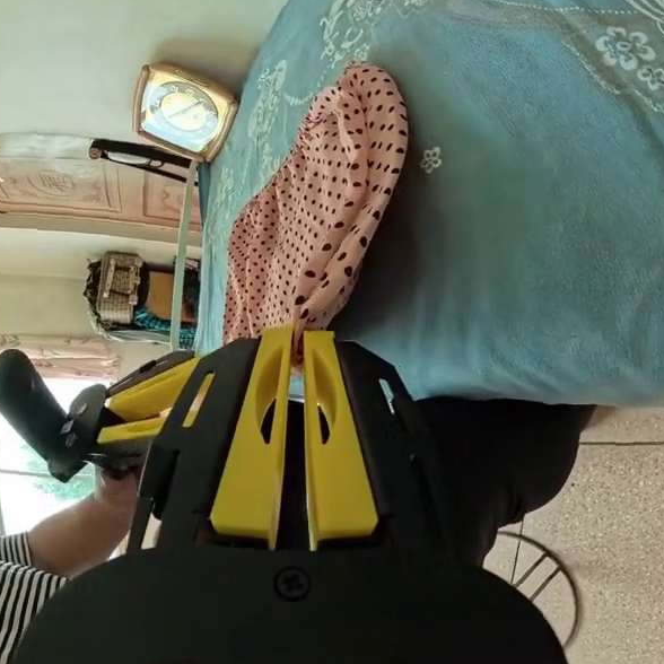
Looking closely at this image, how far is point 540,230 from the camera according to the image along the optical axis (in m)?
0.147

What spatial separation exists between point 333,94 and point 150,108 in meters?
0.989

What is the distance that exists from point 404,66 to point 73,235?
7.654 feet

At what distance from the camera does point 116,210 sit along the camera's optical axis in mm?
1627

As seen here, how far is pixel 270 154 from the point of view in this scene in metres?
0.557

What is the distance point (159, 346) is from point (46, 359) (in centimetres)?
109.7

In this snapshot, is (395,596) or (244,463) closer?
(395,596)

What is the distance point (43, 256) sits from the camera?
6.077ft

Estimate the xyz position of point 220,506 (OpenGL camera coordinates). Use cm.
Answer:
(-2.3, -3.7, -5.9)

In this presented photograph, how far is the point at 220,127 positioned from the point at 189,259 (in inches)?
58.46

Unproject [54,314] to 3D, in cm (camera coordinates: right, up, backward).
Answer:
(-252.4, 18.0, -220.3)

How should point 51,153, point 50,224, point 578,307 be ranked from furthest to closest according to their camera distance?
point 50,224 > point 51,153 > point 578,307

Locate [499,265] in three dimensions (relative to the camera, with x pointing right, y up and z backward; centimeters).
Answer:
(9.8, 3.8, -16.9)

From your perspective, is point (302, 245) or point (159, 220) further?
point (159, 220)

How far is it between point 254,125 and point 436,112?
0.631 meters

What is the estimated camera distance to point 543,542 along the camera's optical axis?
19.88 inches

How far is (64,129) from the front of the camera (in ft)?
2.749

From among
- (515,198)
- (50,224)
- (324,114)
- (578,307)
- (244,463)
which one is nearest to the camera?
(244,463)

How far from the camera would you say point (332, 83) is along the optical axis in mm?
368

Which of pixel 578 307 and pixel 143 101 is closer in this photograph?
pixel 578 307

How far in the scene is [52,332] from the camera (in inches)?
85.70

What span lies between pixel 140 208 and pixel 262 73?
142.5cm

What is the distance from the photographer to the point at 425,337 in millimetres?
217
